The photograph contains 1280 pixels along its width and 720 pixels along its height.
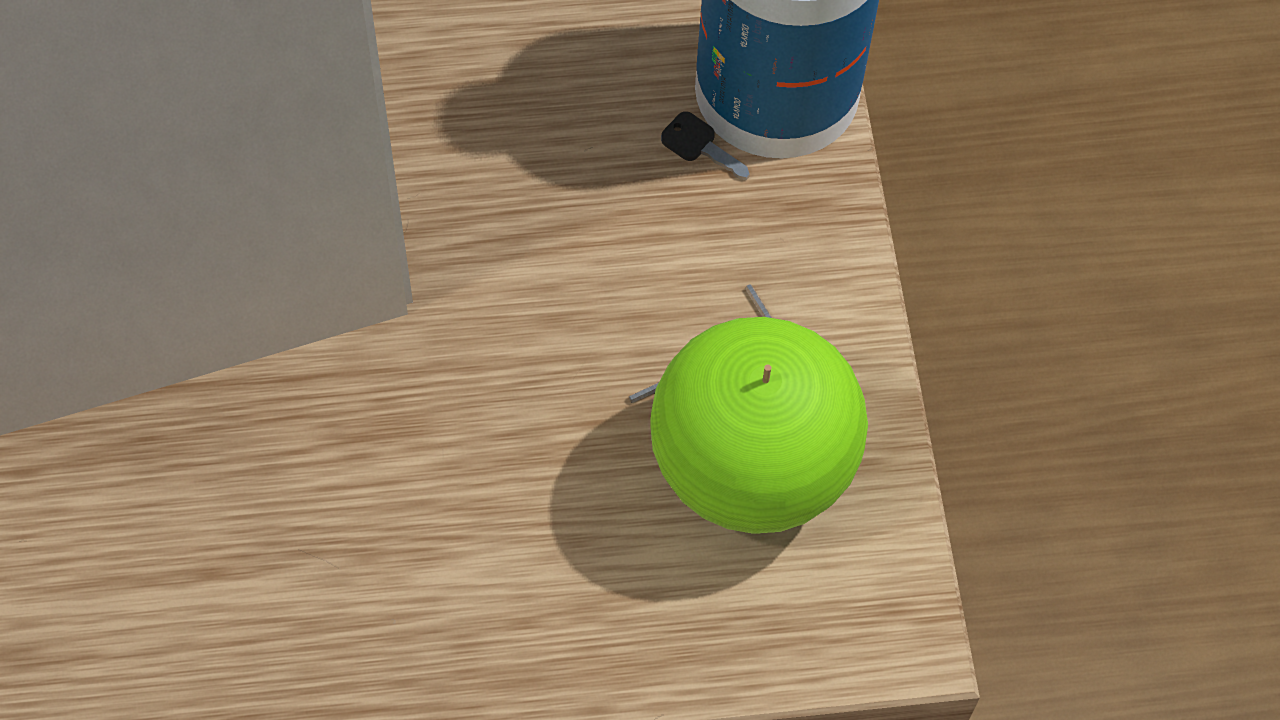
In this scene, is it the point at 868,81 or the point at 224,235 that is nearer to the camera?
the point at 224,235

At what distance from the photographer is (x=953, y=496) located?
168.7cm

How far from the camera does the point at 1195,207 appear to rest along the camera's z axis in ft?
5.922

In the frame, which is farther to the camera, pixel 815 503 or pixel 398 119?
pixel 398 119

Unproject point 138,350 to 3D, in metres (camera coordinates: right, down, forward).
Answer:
(-0.190, -0.004, 0.862)

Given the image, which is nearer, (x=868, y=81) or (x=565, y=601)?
(x=565, y=601)

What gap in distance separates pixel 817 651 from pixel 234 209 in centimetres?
26.9

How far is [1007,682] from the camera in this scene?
1.623 m

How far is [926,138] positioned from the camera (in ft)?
6.000

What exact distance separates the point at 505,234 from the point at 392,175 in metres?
0.109

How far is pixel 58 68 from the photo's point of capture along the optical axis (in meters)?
0.698

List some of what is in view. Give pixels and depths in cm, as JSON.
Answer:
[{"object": "key", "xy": [699, 143], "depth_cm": 94.5}]

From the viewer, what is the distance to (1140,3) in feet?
6.212

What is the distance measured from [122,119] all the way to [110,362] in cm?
15.6

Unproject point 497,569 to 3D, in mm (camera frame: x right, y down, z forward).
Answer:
(-54, 79, 861)

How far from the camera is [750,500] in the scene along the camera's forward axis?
2.690ft

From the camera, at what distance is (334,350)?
902 mm

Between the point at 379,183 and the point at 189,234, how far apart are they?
7.0 cm
